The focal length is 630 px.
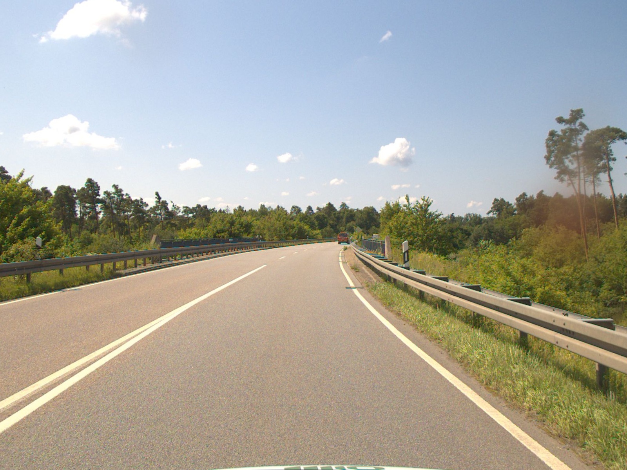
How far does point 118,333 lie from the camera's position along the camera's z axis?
961 cm

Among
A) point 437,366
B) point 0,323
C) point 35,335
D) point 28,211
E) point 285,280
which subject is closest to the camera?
point 437,366

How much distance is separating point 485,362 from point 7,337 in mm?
6735

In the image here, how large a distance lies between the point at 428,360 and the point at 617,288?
6556 centimetres

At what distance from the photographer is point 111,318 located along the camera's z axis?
1137 centimetres

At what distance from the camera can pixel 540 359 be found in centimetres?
694

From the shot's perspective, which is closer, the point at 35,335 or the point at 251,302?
the point at 35,335

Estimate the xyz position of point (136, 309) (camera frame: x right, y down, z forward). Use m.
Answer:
(-3.54, 1.42, 12.57)

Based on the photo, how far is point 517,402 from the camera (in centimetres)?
581

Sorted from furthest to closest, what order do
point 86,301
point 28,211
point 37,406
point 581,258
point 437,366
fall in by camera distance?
point 581,258
point 28,211
point 86,301
point 437,366
point 37,406

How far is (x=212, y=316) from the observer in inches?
461

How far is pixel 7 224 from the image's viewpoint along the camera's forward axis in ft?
87.9

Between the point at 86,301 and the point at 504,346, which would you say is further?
the point at 86,301

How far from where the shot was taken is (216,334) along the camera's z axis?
9612mm

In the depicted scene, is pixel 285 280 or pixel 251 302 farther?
pixel 285 280

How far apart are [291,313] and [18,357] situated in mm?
5516

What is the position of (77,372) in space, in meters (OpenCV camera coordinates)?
(-2.64, 1.46, 7.00)

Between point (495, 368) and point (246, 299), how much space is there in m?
8.52

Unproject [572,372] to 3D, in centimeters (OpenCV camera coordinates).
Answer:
(269, 136, 663)

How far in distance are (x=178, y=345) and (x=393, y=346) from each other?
2964 millimetres

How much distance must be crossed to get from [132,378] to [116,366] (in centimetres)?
72

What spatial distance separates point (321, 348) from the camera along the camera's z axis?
858 centimetres

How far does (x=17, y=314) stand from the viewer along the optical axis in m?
11.8
